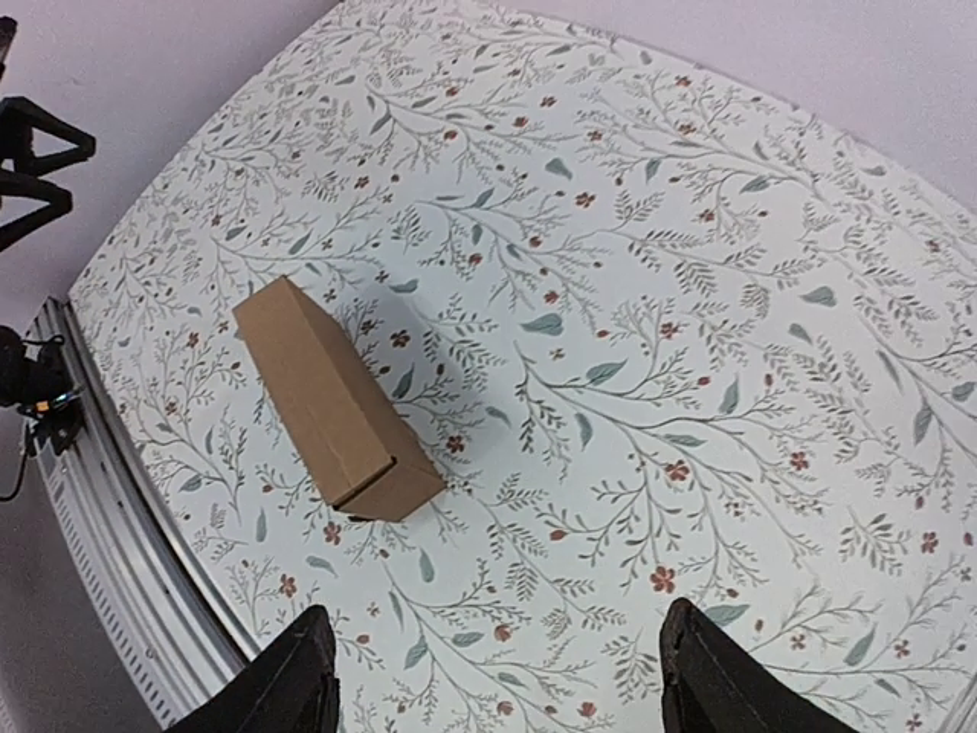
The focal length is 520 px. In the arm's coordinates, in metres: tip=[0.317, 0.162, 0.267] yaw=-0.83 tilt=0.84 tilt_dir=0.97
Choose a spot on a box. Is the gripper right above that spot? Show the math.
Box: at (368, 464)
Going straight down, the gripper lands at: (591, 577)
Error right in the image ≈ -0.118 m
Error up in the image ≈ 0.070 m
Image right, in the arm's axes = (cos(yaw), sin(yaw)) = (cos(-0.83), sin(-0.83)) = (0.675, -0.738)
Image up, in the arm's axes = (-sin(yaw), cos(yaw)) = (0.738, 0.675)
Move = error right × image right + error up × image up = -0.118 × (0.675, -0.738) + 0.070 × (0.738, 0.675) = (-0.028, 0.134) m
New position = tip + move = (0.317, 0.162) + (-0.028, 0.134) = (0.289, 0.296) m
Distance to move = √((-0.028)² + 0.134²) = 0.137 m
Lined up (within 0.02 m)? 0.137 ≥ 0.02, so no
